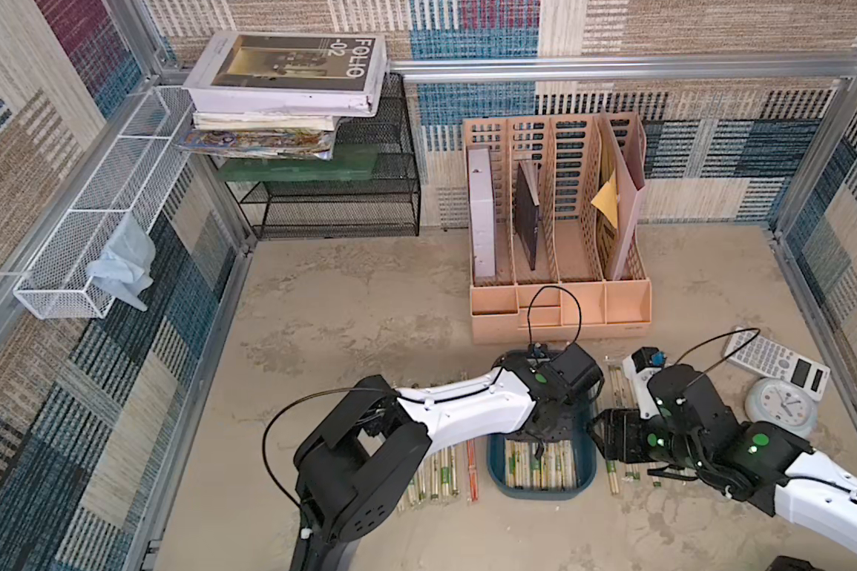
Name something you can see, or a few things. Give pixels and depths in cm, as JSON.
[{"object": "yellow paper in organizer", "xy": [605, 200], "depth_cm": 90.3}, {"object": "stack of colourful magazines", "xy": [257, 136], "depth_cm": 84.3}, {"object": "white box in organizer", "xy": [480, 162], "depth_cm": 105.8}, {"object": "black wire mesh shelf", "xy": [388, 205], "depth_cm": 122.1}, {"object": "crumpled white tissue", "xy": [122, 270], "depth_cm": 67.3}, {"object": "black notebook in organizer", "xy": [527, 205], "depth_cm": 103.6}]
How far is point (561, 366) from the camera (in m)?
0.747
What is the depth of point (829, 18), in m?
0.922
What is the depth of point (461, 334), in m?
1.052
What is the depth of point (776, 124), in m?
1.085
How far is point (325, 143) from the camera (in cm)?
82.1
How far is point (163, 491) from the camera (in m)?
0.939
